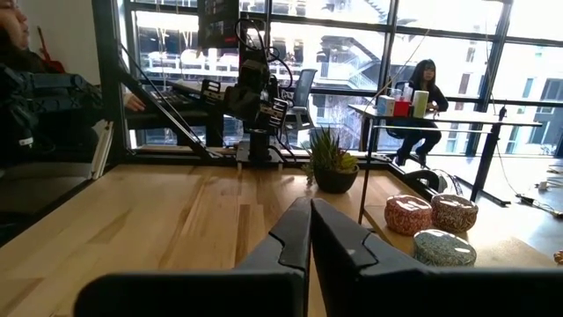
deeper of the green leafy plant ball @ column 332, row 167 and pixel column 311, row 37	pixel column 311, row 37
